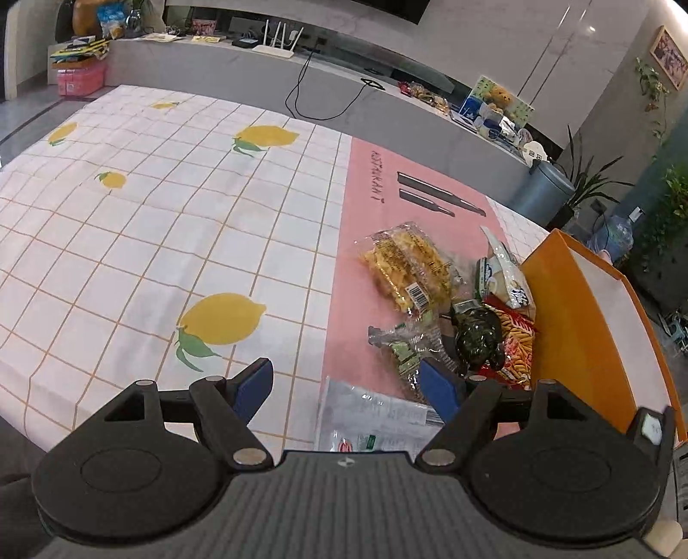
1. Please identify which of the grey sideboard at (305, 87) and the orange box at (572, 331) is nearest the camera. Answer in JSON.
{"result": "orange box"}
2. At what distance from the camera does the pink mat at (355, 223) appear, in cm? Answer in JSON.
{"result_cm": 37.2}
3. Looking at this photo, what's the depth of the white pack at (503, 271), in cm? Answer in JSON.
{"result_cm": 29.2}
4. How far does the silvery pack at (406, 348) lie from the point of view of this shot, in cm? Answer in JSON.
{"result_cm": 25.6}
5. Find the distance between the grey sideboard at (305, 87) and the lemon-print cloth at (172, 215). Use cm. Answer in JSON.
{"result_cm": 132.5}
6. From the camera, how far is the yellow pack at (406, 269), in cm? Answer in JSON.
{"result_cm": 30.5}
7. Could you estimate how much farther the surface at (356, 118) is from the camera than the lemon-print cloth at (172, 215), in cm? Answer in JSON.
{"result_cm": 111.2}
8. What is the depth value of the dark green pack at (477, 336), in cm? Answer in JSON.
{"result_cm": 25.2}
